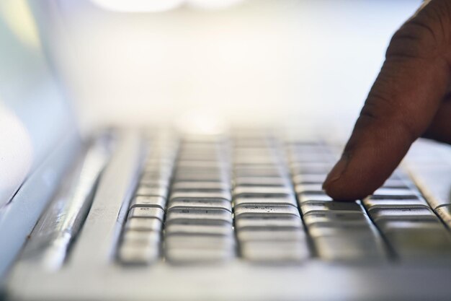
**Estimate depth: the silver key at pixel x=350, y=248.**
Looks like 223 mm.

